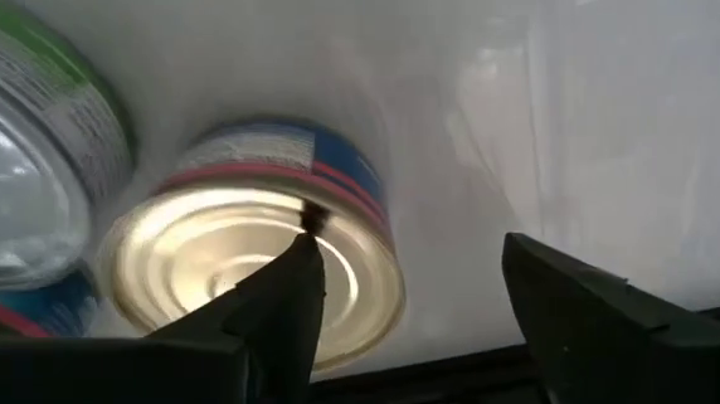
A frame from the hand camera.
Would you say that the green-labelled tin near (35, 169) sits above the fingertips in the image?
yes

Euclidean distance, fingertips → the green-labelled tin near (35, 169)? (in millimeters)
109

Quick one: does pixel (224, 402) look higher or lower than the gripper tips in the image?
lower

